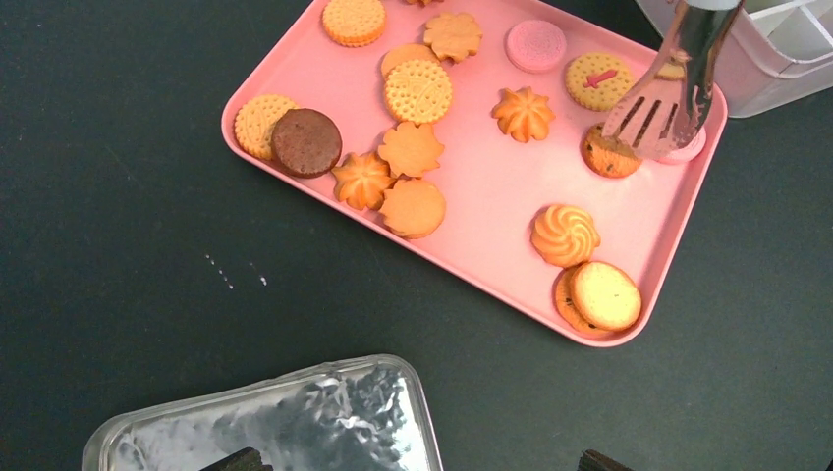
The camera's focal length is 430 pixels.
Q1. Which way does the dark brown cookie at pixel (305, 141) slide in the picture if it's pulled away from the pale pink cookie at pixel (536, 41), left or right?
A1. left

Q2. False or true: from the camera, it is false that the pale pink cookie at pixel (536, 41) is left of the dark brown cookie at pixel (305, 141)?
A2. true

